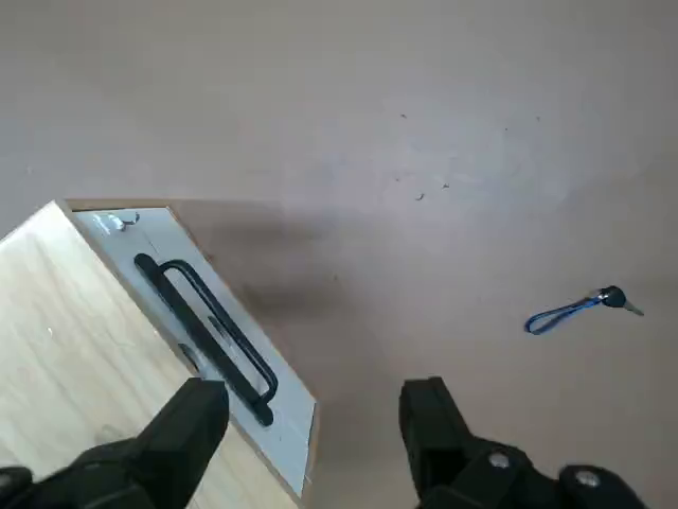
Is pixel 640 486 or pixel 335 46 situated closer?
pixel 335 46

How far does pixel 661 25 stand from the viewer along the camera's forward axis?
1.607 ft

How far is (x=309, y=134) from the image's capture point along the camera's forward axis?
1.695ft

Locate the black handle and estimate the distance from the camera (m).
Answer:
[201,337], 0.390 m

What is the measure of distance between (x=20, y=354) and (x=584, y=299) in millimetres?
627

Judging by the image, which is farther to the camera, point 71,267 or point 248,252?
point 248,252

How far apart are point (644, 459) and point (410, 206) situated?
0.491 m

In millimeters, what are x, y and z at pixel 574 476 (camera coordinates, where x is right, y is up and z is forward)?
(50, -47, 88)

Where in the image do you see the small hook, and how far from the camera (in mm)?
(123, 224), 389 mm

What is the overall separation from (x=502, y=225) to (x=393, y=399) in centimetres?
27.7

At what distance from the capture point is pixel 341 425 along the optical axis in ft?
1.883

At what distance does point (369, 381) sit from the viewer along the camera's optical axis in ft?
1.849

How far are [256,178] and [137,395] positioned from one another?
290 mm

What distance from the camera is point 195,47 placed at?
503 mm

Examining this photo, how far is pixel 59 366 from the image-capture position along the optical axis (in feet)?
1.133

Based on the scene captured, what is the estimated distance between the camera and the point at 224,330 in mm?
429

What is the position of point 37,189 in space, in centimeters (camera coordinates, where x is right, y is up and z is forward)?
(-39.9, 9.1, 53.2)

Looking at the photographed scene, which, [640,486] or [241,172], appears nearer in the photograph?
[241,172]

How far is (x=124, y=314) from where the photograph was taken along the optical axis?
33.9cm
